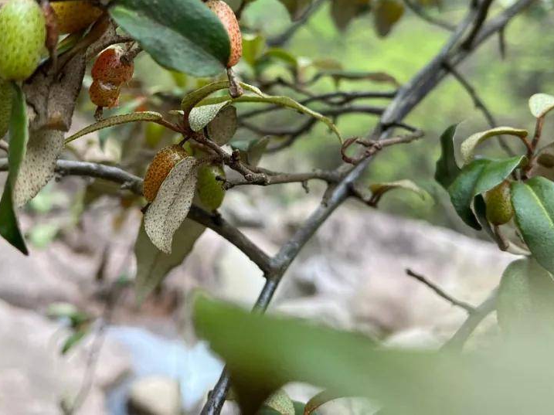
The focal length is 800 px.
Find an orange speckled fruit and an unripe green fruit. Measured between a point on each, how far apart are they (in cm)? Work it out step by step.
Orange speckled fruit: at (229, 29), depth ≈ 18.0 cm
Unripe green fruit: at (18, 39), depth ≈ 14.8 cm
Offset in the image plane ≈ 3.9 cm
Depth offset = 18.0 - 14.8 = 3.2 cm
Distance = √(offset in the image plane² + depth offset²) = √(3.9² + 3.2²) = 5.0 cm
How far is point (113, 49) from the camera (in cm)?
18.9
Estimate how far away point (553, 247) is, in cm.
21.2
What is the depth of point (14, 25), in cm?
14.8
